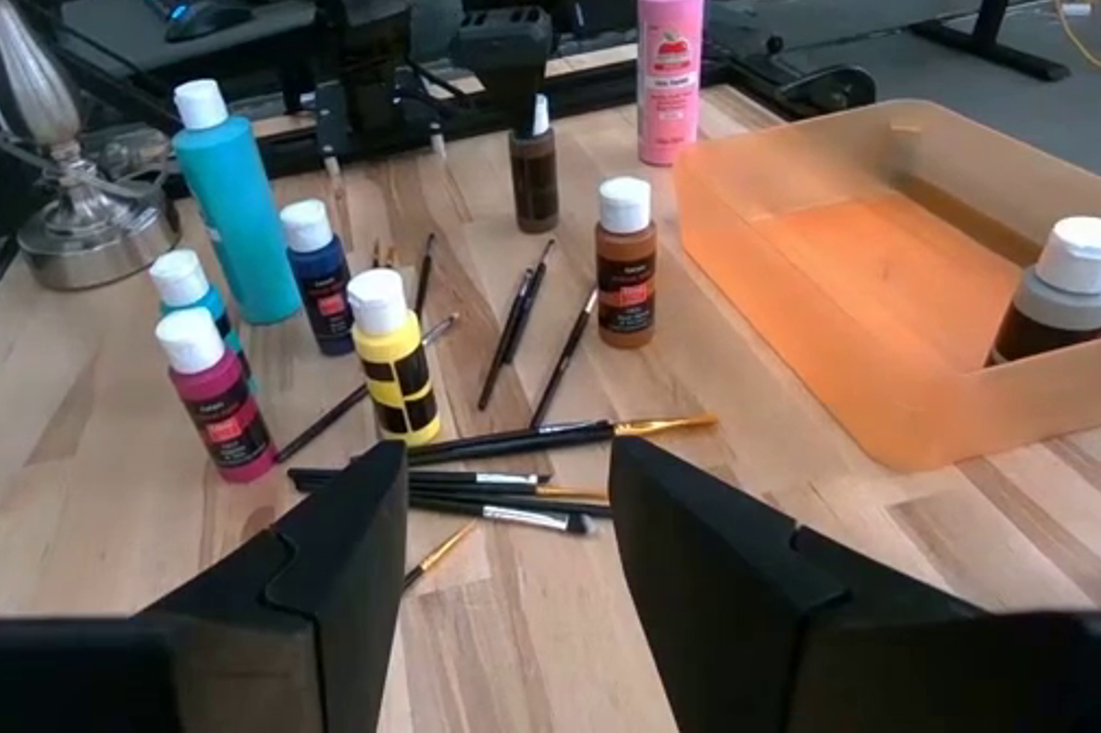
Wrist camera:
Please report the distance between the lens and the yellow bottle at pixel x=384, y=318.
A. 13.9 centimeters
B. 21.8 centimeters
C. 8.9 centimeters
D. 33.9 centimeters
D
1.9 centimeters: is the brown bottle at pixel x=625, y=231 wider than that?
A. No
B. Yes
B
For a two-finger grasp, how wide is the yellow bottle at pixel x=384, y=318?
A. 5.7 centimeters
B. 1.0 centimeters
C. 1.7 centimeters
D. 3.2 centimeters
D
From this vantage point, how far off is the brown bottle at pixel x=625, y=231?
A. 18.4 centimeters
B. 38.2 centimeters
B
